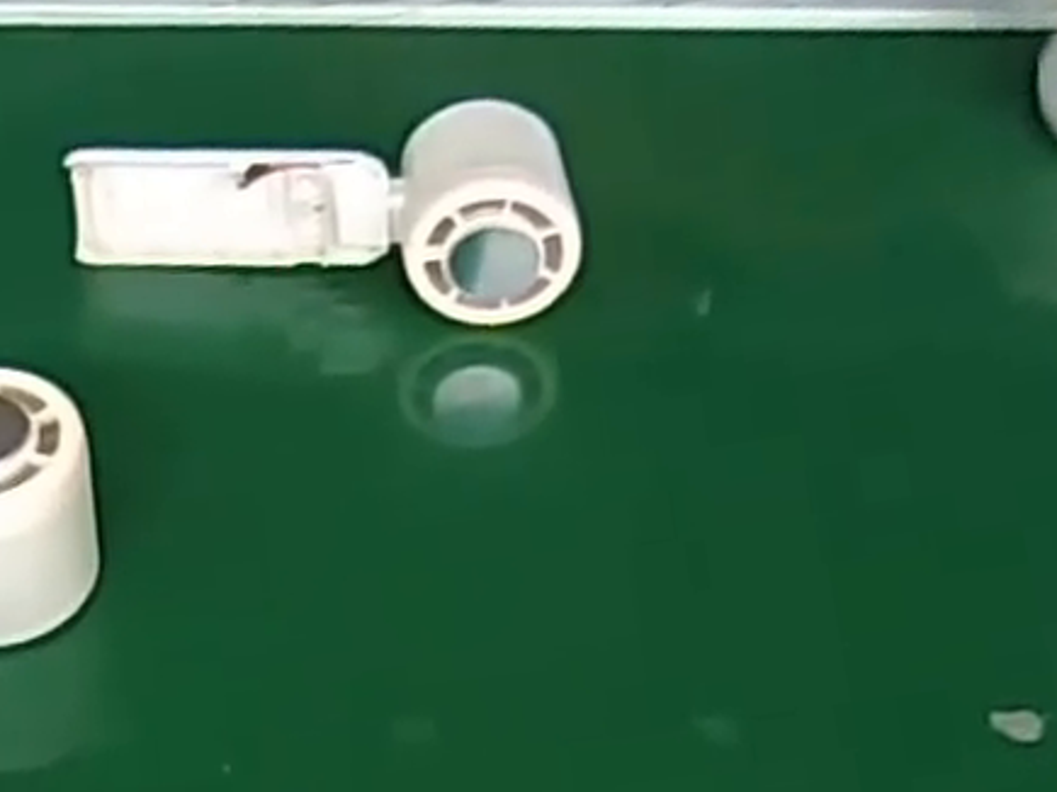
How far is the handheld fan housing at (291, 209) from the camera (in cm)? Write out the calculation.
Edge pixels: (81, 265), (576, 203)
Actual size ≈ 16.5 cm
Apparent size = sqrt((576 - 81)^2 + (265 - 203)^2) = 499 px
Focal length ≈ 1750 px
Distance from the camera = focal length * actual size / apparent size = 1750 * 16.5 / 499 = 57.9 cm
